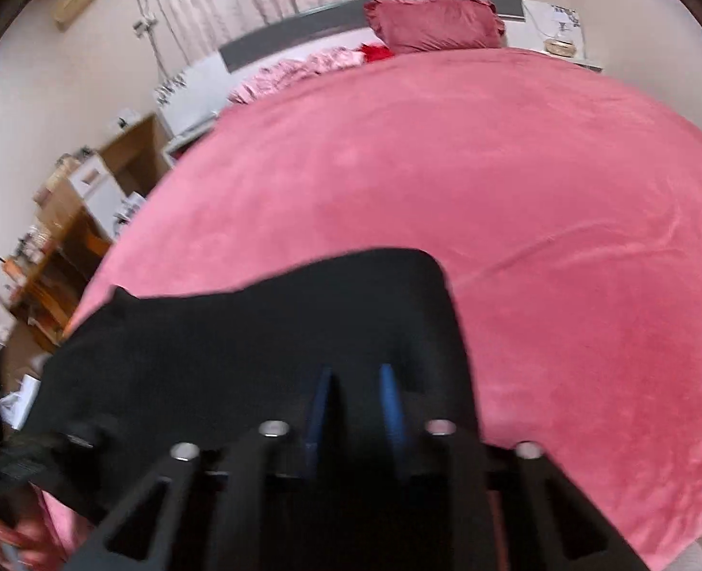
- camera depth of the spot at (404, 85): 543 millimeters
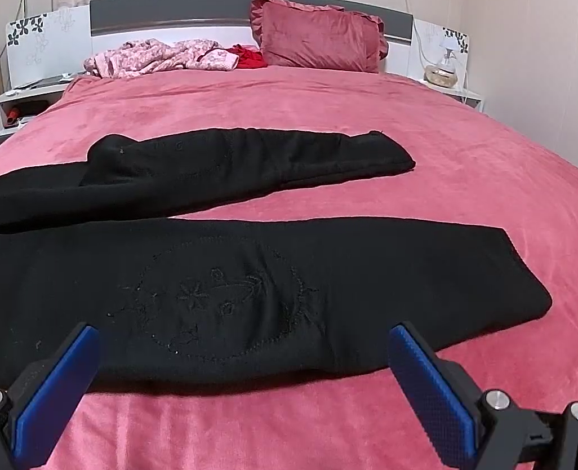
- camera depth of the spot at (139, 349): 222 millimeters
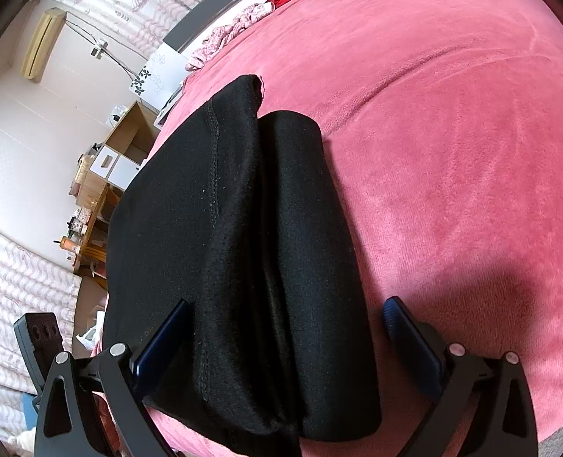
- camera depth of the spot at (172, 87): 1475 millimeters
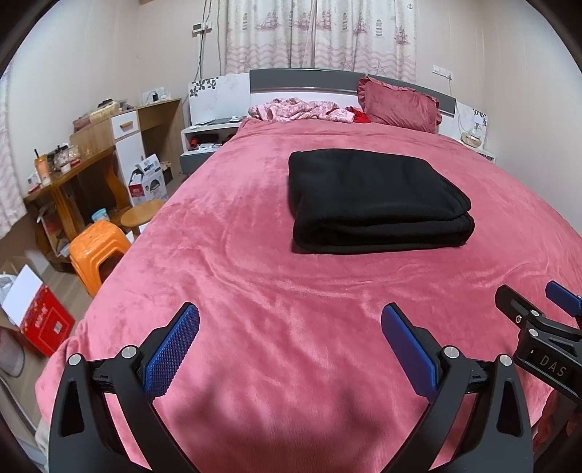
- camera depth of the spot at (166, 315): 214 millimeters
